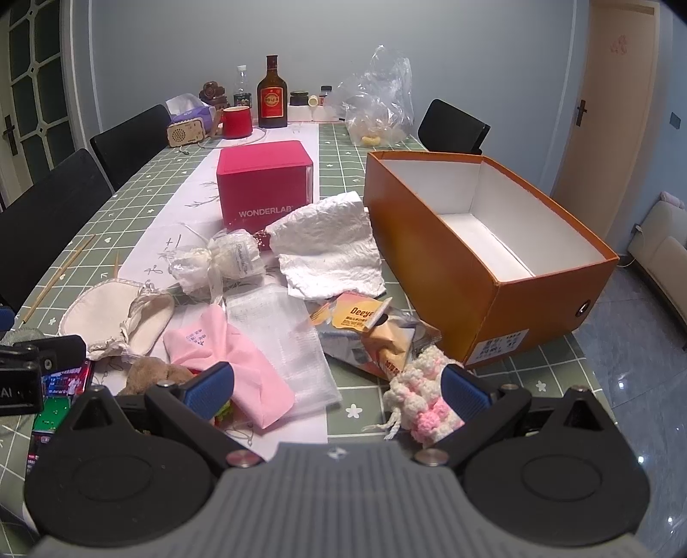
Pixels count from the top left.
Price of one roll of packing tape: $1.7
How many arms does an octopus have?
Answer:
Eight arms
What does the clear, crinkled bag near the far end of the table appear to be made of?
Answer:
It appears to be made of thin, transparent plastic.
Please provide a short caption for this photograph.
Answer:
Robotic gripper facing a cluttered dining table
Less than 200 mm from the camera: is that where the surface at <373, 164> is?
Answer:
no
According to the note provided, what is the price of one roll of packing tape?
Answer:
$1.7
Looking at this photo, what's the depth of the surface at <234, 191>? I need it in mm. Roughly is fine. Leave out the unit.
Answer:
364
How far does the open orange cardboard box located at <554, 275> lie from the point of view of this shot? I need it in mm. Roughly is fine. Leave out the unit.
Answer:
229
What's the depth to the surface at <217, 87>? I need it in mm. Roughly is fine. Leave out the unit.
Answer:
909
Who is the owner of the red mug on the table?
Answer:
The photograph does not show who owns the red mug, so I cannot tell.
